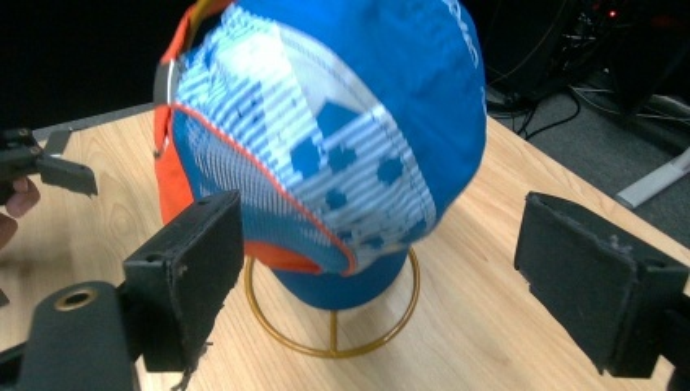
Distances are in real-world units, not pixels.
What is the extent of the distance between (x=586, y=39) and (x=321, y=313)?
1.77 metres

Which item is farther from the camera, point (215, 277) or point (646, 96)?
point (646, 96)

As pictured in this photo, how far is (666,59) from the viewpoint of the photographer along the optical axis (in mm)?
1214

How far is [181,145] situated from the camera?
14.5cm

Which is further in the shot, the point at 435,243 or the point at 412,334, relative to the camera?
the point at 435,243

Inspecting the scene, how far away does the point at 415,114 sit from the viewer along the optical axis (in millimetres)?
131

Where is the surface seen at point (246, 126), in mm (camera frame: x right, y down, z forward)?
(-34, -24, 124)

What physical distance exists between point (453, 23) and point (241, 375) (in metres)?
0.27

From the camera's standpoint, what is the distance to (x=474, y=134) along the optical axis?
155mm

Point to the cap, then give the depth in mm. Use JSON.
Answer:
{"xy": [342, 123], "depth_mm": 119}

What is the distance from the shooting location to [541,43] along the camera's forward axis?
1.33 m

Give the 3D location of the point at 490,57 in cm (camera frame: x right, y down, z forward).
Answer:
(64.0, -60.0, 154.0)

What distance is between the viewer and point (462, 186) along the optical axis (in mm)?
157

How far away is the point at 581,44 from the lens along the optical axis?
59.46 inches

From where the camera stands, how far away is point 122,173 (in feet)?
1.31

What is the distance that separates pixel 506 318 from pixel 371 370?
0.418 feet

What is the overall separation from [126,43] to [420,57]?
4.293 feet

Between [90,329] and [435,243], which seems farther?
[435,243]
